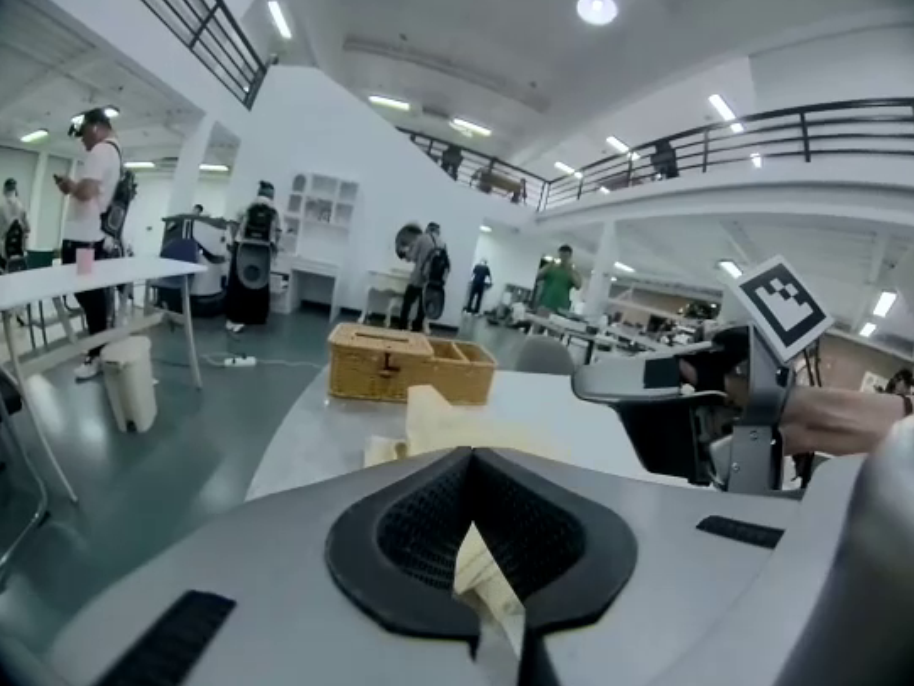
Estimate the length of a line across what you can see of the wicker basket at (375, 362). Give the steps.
Physical size ~ 28.5 cm
Opposite edges: (331, 360), (492, 371)
Size in the image = sqrt((492 - 331)**2 + (371 - 360)**2) = 161 px
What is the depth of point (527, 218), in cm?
575.3
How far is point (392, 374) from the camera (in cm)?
41.1
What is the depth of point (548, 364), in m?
1.064
